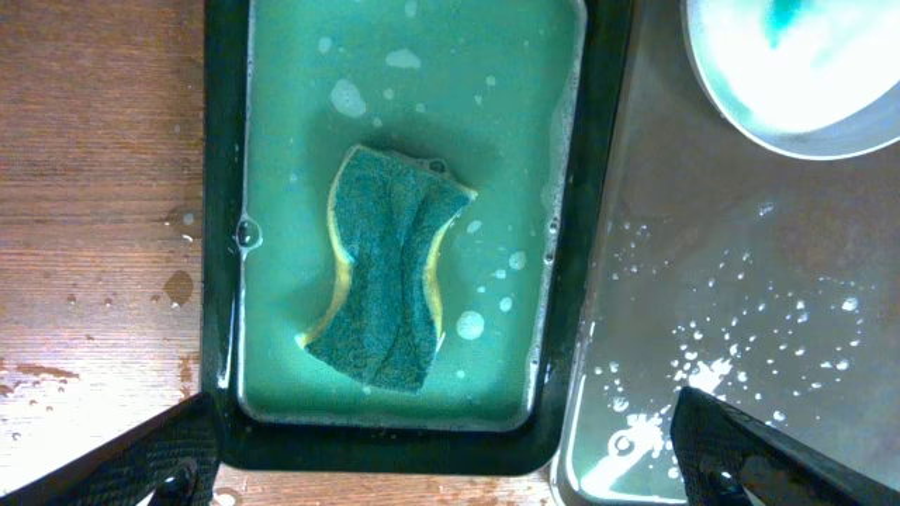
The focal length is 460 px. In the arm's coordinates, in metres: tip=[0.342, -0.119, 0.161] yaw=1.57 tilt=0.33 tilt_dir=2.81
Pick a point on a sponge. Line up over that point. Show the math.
Sponge: pixel (387, 274)
Where the gripper would land: (420, 277)
Error right in the image ≈ -0.017 m
Error up in the image ≈ 0.002 m
Image right, in the arm's axes = (cos(yaw), sin(yaw)) = (cos(1.57), sin(1.57)) = (0.001, 1.000)
Image up, in the arm's axes = (-sin(yaw), cos(yaw)) = (-1.000, 0.001)
Move = error right × image right + error up × image up = -0.017 × (0.001, 1.000) + 0.002 × (-1.000, 0.001) = (-0.002, -0.017) m
Target = tip + move = (0.342, -0.119) + (-0.002, -0.017) = (0.340, -0.136) m
Distance to move = √((-0.002)² + (-0.017)²) = 0.017 m
Lined up to begin with (within 0.02 m)? 0.017 < 0.02, so yes
